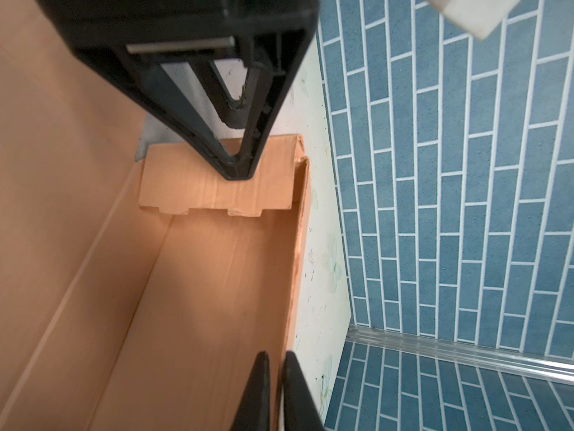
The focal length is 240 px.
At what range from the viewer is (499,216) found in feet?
1.669

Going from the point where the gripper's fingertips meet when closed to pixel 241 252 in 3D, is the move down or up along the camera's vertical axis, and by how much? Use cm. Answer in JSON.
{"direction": "up", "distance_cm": 3.4}

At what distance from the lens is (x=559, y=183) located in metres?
0.458

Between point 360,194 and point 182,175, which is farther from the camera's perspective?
point 360,194

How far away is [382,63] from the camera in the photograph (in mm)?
495

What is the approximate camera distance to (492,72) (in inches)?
17.34

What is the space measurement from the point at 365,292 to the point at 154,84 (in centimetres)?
71.1

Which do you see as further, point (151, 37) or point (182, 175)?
point (182, 175)

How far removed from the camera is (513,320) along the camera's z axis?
1.869 ft

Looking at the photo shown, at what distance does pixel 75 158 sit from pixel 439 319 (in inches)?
30.23

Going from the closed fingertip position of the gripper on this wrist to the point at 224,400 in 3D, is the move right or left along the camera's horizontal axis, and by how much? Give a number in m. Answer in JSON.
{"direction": "left", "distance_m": 0.023}

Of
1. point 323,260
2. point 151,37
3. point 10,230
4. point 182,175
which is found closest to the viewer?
point 151,37

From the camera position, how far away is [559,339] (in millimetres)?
548

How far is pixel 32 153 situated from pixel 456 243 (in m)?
0.669

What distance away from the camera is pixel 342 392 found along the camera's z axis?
0.604 m

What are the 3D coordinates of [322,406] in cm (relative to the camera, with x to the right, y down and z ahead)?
(6.7, 34.7, 46.3)

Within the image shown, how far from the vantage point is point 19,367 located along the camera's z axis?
94mm

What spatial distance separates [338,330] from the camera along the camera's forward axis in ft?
1.941

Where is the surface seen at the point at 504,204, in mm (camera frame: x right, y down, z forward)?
(420, -19, 498)

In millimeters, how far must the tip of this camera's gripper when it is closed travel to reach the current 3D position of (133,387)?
85

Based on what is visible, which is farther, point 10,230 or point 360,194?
point 360,194

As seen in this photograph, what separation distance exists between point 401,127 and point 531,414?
1.976 feet

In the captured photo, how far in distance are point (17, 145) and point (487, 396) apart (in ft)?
2.679

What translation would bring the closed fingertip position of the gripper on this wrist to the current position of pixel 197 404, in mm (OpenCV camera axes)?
(-36, 31, 18)

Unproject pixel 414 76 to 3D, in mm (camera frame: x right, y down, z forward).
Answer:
(238, -242, 482)

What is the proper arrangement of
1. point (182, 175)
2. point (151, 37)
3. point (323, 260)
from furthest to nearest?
point (323, 260), point (182, 175), point (151, 37)

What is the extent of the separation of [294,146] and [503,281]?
0.645m
